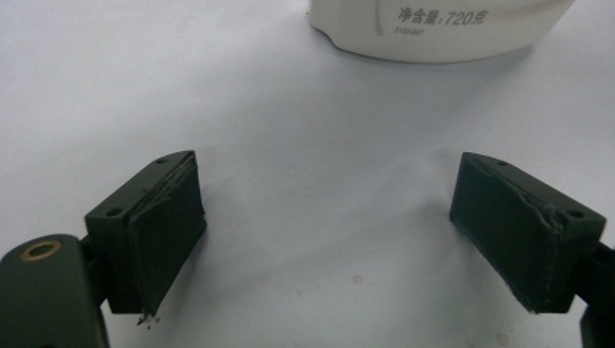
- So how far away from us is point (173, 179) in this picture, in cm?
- It's roughly 7.9 centimetres from the lens.
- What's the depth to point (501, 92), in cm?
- Its depth is about 12.3 centimetres.
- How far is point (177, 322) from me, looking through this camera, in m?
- Around 0.091 metres.
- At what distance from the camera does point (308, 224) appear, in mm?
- 102 millimetres, roughly.
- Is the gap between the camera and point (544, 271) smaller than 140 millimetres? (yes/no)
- yes
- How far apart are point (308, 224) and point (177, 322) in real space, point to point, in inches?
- approx 1.9 inches
